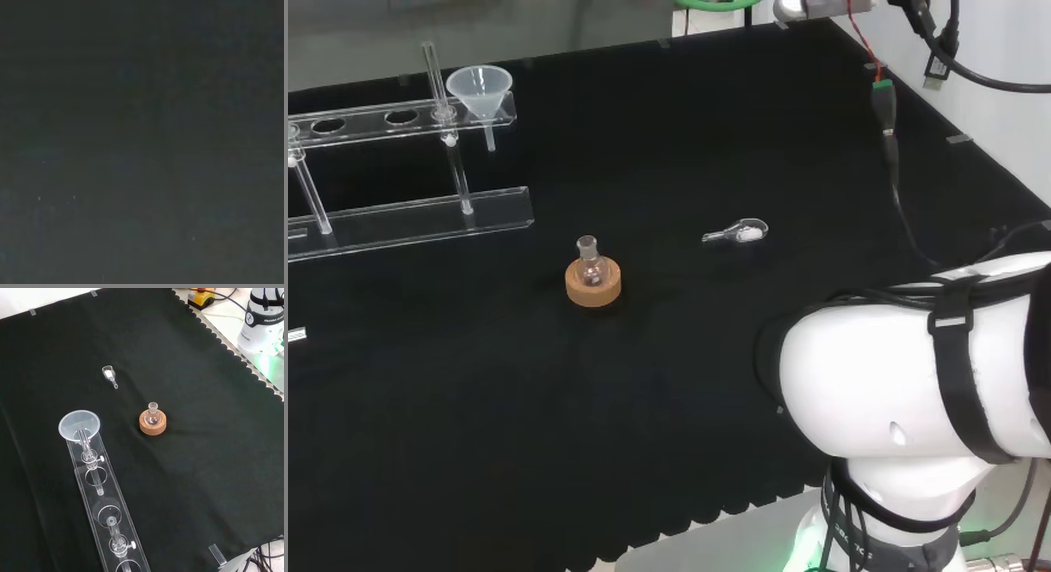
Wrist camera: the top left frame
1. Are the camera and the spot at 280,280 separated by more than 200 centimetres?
No
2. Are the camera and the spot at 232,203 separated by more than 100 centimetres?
No
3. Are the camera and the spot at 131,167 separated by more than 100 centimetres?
No
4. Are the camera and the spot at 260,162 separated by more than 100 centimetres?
No
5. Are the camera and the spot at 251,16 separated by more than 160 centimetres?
No
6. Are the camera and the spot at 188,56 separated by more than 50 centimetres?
Yes
